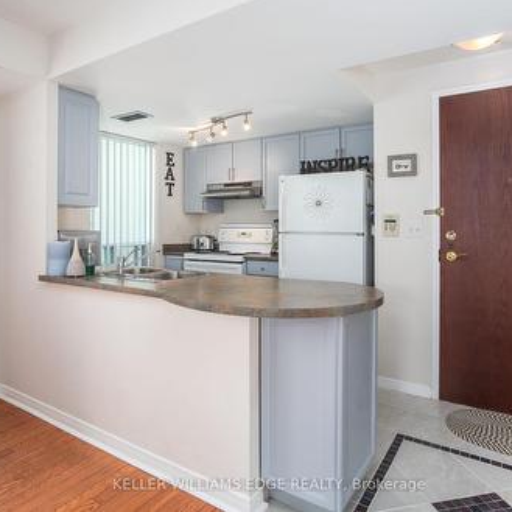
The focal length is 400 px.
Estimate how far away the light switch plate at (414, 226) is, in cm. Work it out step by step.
Endpoints: (400, 229), (426, 229)
Actual span ≈ 18.5 cm
Span in the image = 426 − 400 = 26 px
Distance = focal length × actual span ÷ span in the image = 400 × 18.5 ÷ 26 = 284.6 cm
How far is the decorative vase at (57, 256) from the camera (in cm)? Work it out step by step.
Endpoints: (58, 240), (58, 276)
Actual span ≈ 22.5 cm
Span in the image = 276 − 240 = 36 px
Distance = focal length × actual span ÷ span in the image = 400 × 22.5 ÷ 36 = 250.0 cm
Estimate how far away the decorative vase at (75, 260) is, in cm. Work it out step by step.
Endpoints: (76, 238), (73, 276)
Actual span ≈ 23.1 cm
Span in the image = √((76 − 73)² + (276 − 238)²) = 38 px
Distance = focal length × actual span ÷ span in the image = 400 × 23.1 ÷ 38 = 243.2 cm
